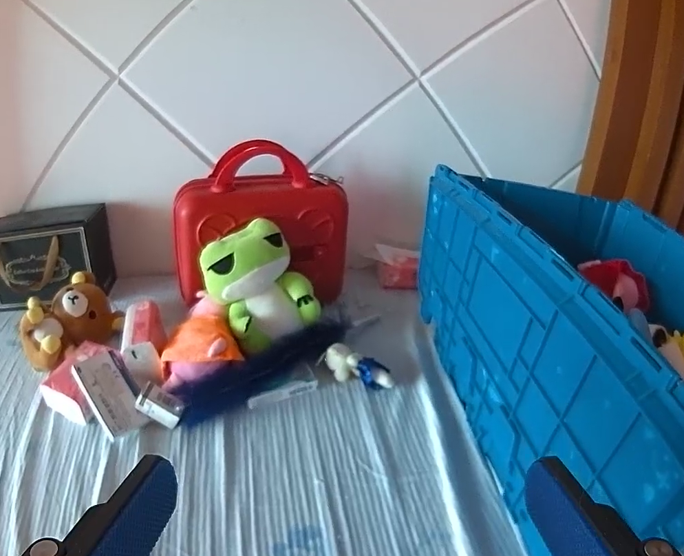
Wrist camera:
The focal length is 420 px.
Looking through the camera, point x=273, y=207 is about 65 centimetres away.
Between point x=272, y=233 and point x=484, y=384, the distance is 35 centimetres.
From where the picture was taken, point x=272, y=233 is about 60 centimetres away.
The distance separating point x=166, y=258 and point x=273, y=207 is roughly 33 centimetres.
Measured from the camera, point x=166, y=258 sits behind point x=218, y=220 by 22 centimetres.
